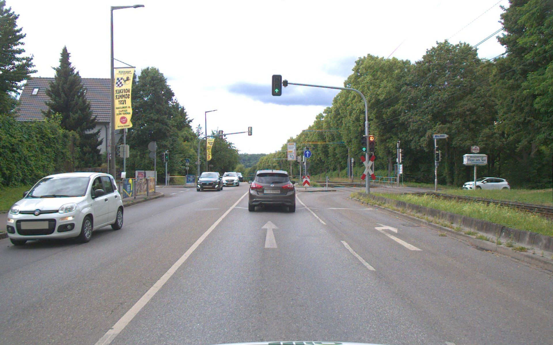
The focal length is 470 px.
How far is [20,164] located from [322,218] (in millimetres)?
14006

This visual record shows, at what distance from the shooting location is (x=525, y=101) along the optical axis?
28053 millimetres

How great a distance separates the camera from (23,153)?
806 inches

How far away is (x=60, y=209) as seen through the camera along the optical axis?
1026cm

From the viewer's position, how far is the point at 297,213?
1688cm

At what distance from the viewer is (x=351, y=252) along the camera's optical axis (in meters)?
8.59

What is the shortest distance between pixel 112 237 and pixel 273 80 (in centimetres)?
1506

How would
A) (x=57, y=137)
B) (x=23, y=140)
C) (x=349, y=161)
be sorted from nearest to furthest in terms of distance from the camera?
(x=23, y=140) < (x=57, y=137) < (x=349, y=161)

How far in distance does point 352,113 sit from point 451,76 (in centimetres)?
1738

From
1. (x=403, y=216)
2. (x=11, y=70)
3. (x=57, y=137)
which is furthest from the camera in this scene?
(x=57, y=137)

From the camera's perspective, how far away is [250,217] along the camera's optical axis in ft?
49.5

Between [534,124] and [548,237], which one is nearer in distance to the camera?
[548,237]

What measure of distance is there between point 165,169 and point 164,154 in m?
4.37

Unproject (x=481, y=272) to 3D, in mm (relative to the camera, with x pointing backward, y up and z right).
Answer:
(-7091, -1497, 3054)

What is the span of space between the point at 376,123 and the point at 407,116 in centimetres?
581

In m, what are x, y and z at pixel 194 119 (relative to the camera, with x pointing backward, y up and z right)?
(-75.32, 7.74, -14.03)

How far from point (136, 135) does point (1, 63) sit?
2699cm

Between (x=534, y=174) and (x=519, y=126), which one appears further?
(x=534, y=174)

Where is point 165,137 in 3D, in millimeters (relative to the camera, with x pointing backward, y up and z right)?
(-50031, 3264, -12436)

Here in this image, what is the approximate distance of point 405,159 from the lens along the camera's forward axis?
2082 inches

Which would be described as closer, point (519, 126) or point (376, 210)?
point (376, 210)

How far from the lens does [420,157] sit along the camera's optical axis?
52.8 m

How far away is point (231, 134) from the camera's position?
52.8m
